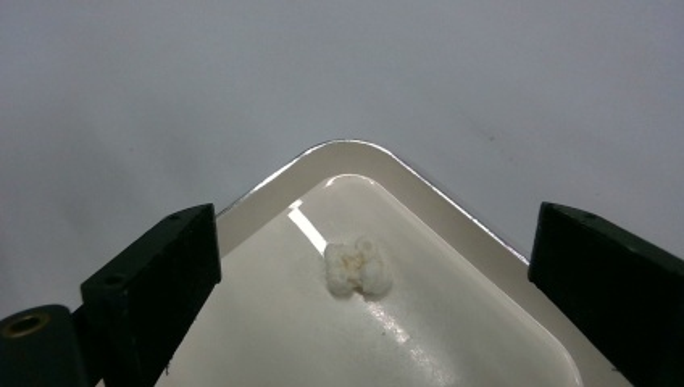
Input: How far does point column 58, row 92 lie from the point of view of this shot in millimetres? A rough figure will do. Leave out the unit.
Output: 227
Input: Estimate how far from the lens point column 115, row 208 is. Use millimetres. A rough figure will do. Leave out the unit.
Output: 177
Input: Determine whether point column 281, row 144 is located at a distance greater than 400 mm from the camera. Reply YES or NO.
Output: NO
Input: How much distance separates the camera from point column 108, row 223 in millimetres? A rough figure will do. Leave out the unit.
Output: 172
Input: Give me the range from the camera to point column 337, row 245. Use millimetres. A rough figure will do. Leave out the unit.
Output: 143
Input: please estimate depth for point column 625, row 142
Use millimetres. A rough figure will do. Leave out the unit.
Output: 171
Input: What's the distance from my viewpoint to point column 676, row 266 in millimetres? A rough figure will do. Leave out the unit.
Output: 61
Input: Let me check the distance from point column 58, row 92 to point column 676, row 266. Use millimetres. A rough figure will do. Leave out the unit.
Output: 304
